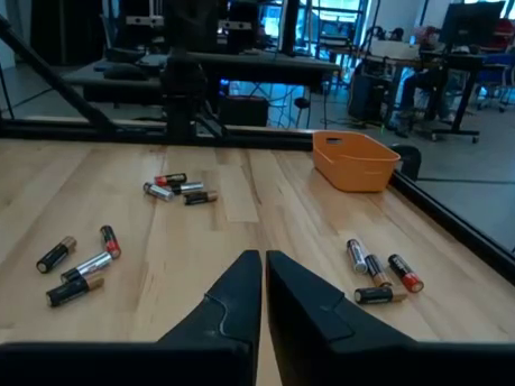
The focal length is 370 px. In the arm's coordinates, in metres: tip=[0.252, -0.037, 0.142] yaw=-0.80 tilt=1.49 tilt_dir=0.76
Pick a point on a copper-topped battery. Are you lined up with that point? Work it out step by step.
Copper-topped battery: at (382, 281)
Spot straight below the gripper: below the picture
Gap right in the picture ~ 0.155 m
Gap up in the picture ~ 0.198 m
Picture right, in the arm's axes = (cos(yaw), sin(yaw)) = (cos(-0.80), sin(-0.80)) = (0.697, -0.717)
Picture up, in the arm's axes = (-sin(yaw), cos(yaw)) = (0.717, 0.697)
Move = gap right * picture right + gap up * picture up = 0.155 * (0.697, -0.717) + 0.198 * (0.717, 0.697) = (0.250, 0.027) m
Goal = tip + move = (0.252, -0.037) + (0.250, 0.027) = (0.502, -0.010) m
Distance to move = sqrt(0.250**2 + 0.027**2) = 0.251 m
Lined up (within 0.02 m)? 0.251 >= 0.02, so no
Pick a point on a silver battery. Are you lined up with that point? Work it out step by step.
Silver battery: at (353, 247)
Spot straight below the gripper: below the picture
Gap right in the picture ~ 0.144 m
Gap up in the picture ~ 0.255 m
Picture right, in the arm's axes = (cos(yaw), sin(yaw)) = (cos(-0.80), sin(-0.80)) = (0.697, -0.717)
Picture up, in the arm's axes = (-sin(yaw), cos(yaw)) = (0.717, 0.697)
Move = gap right * picture right + gap up * picture up = 0.144 * (0.697, -0.717) + 0.255 * (0.717, 0.697) = (0.283, 0.074) m
Goal = tip + move = (0.252, -0.037) + (0.283, 0.074) = (0.535, 0.037) m
Distance to move = sqrt(0.283**2 + 0.074**2) = 0.293 m
Lined up (within 0.02 m)? 0.293 >= 0.02, so no
